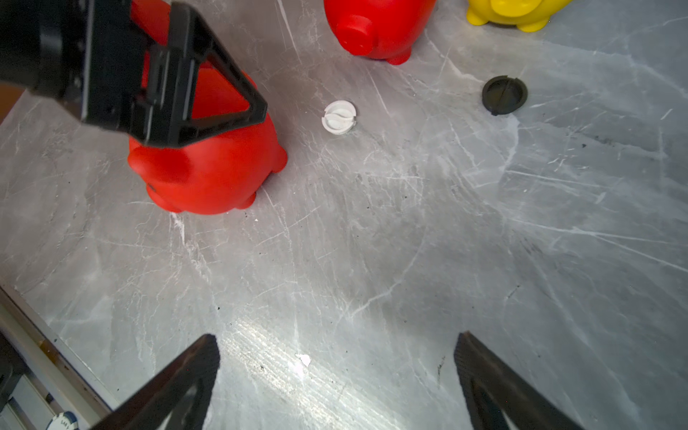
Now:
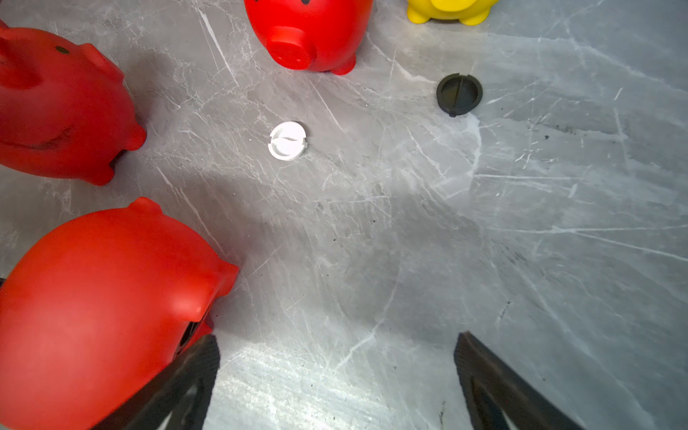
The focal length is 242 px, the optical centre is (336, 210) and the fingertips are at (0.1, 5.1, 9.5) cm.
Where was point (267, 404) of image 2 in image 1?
[293, 329]
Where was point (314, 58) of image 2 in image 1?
[375, 46]
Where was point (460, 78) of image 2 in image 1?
[508, 81]
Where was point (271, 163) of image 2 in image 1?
[322, 135]
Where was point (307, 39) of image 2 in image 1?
[372, 28]
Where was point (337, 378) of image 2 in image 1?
[354, 321]
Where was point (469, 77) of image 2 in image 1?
[516, 80]
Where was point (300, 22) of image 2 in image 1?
[370, 12]
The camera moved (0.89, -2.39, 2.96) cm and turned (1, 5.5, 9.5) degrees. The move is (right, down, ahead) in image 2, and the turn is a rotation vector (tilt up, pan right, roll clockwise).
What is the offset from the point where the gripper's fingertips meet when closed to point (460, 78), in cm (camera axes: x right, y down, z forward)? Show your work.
In image 1: (508, 81)
Lens distortion: small
Corrected for the turn = (508, 81) rotated by (-1, -5.5, -9.5) degrees = (453, 70)
Disparity in y = 70 − 78 = -8 px, too small to triangulate
Depth ≈ 20.5 cm
Right of the camera ≈ 10.6 cm
Down from the camera ≈ -10.4 cm
Offset = (right, down, depth) − fingertips = (10.6, -10.4, 20.5) − (0.1, 5.1, 9.5) = (10.5, -15.5, 11.0) cm
If I closed now, would that point be between the fingertips? no
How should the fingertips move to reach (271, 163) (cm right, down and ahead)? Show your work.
In image 1: (322, 135)
Lens distortion: small, but non-square pixels can throw off triangulation
Depth ≈ 22.5 cm
Right of the camera ≈ -6.0 cm
Down from the camera ≈ -4.0 cm
Offset = (right, down, depth) − fingertips = (-6.0, -4.0, 22.5) − (0.1, 5.1, 9.5) = (-6.1, -9.1, 13.0) cm
If I closed now, would that point be between the fingertips? no
